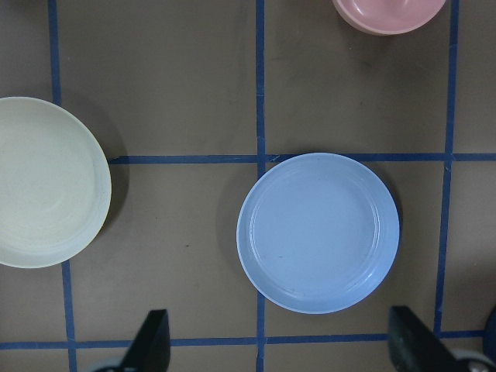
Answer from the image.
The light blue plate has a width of 20 centimeters.
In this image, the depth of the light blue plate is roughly 46 centimeters.
